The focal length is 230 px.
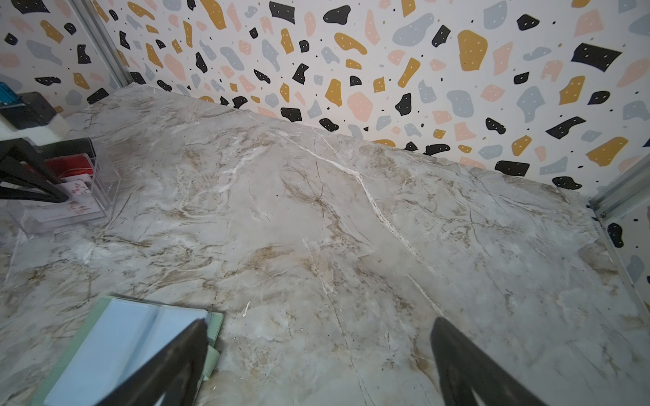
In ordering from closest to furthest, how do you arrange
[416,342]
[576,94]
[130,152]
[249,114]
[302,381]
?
[302,381] < [416,342] < [576,94] < [130,152] < [249,114]

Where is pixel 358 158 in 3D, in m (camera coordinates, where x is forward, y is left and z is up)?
(0.475, -0.080, 0.081)

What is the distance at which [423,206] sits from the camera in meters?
0.402

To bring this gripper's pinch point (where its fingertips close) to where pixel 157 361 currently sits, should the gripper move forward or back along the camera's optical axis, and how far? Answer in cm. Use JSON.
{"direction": "back", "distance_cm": 2.4}

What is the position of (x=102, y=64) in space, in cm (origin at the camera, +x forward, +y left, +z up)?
(62.2, 59.4, 34.8)

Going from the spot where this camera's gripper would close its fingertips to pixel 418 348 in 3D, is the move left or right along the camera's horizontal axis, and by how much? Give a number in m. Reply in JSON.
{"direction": "right", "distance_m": 0.117}

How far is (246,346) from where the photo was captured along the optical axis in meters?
0.262

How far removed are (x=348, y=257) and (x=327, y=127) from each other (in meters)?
0.336

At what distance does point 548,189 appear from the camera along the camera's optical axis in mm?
437

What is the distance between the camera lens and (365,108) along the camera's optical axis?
498mm

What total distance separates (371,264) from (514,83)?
37.1 centimetres

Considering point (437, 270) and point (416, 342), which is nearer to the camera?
point (416, 342)

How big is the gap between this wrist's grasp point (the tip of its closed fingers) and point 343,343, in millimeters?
205

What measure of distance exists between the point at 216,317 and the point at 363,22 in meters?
0.488

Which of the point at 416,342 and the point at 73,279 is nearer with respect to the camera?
the point at 416,342

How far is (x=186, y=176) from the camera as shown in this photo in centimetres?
42.8

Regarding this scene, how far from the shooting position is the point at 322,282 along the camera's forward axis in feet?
1.021

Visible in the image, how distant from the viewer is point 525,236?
36.9cm

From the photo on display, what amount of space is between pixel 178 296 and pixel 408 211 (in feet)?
1.191

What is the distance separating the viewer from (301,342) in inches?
10.48

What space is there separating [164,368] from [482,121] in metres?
0.544

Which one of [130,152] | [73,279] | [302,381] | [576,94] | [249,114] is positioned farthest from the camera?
[249,114]

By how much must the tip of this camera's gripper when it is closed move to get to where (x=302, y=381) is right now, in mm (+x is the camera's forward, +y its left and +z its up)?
(149, 18, -132)

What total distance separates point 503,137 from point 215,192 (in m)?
0.550

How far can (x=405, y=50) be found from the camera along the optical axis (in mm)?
405

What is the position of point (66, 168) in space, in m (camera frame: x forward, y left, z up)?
(0.352, 0.393, 0.045)

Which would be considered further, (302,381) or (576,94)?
(576,94)
